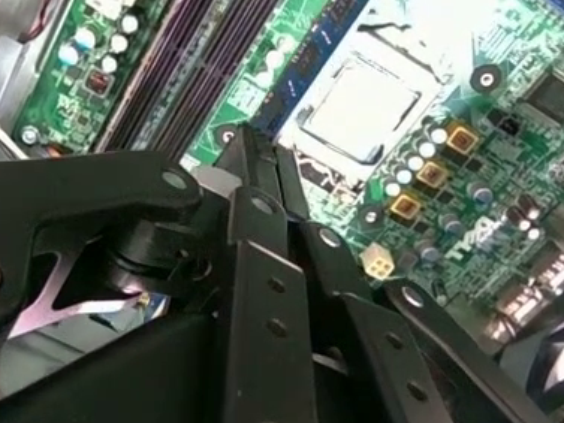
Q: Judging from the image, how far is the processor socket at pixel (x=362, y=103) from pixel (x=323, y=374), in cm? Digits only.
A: 16.3
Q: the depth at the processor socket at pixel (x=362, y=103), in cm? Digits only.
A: 24.1
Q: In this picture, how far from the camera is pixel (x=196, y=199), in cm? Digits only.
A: 11.7
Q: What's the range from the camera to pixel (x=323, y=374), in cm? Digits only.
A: 9.5
